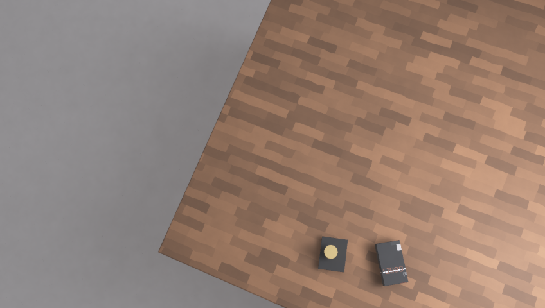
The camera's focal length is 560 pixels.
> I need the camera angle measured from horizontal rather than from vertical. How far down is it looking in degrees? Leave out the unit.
77
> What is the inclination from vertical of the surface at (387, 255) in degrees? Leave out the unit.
90
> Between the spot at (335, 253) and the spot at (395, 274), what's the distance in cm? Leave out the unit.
12
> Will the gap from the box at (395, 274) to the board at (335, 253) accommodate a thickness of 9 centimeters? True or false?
false
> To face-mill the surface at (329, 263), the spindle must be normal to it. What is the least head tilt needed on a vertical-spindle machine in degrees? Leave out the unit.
0
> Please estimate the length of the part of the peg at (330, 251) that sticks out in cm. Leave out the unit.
3
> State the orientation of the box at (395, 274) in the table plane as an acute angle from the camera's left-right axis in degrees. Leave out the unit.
81
